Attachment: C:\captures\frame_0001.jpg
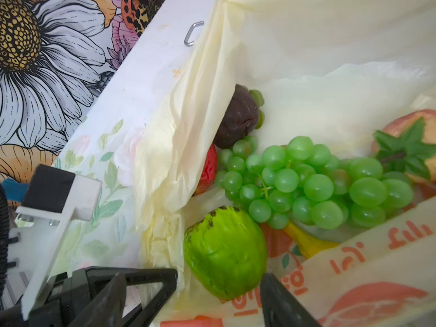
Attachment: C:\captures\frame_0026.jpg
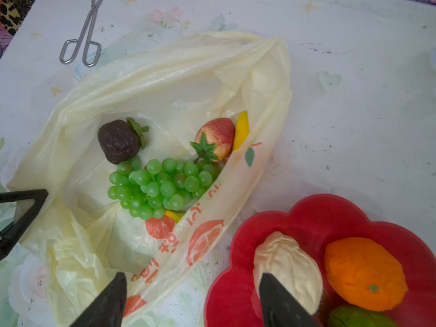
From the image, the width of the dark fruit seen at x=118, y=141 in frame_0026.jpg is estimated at 50 millimetres.
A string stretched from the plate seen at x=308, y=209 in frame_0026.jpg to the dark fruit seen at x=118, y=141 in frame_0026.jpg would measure 252 millimetres.
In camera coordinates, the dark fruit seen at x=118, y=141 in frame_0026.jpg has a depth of 256 millimetres.
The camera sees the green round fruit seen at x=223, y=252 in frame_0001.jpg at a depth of 145 millimetres.
